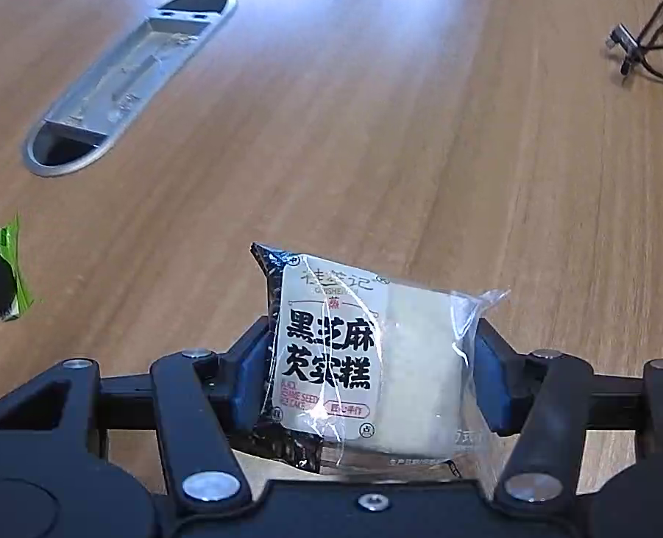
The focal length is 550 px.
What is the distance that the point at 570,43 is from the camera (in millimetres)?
379

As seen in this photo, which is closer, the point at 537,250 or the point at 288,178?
the point at 537,250

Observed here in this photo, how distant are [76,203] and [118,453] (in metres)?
0.176

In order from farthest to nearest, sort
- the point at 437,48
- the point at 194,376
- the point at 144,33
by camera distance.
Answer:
the point at 144,33 > the point at 437,48 > the point at 194,376

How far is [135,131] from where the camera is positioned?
0.370 meters

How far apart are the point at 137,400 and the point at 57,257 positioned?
0.259 m

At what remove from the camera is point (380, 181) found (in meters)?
0.319

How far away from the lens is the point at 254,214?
315 mm

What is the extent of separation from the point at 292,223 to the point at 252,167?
5.3 centimetres

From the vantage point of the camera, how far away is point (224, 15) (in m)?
0.443

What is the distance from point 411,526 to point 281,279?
0.089 m

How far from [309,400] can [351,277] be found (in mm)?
32

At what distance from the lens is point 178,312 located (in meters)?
0.283

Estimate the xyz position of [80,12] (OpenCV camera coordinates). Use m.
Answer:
(-0.272, -0.261, 0.493)

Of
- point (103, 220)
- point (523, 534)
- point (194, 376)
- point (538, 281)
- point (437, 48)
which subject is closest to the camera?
point (523, 534)

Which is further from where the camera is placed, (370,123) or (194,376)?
(370,123)

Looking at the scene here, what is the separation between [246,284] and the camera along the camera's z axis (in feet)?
0.946

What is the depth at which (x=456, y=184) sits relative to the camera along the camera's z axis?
312mm

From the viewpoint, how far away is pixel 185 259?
0.302 meters

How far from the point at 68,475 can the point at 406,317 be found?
9.0 cm

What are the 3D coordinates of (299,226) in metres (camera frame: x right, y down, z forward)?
(-0.018, -0.023, 0.307)

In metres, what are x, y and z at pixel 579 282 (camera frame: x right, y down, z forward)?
(0.128, 0.010, 0.267)

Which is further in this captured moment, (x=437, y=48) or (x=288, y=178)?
(x=437, y=48)
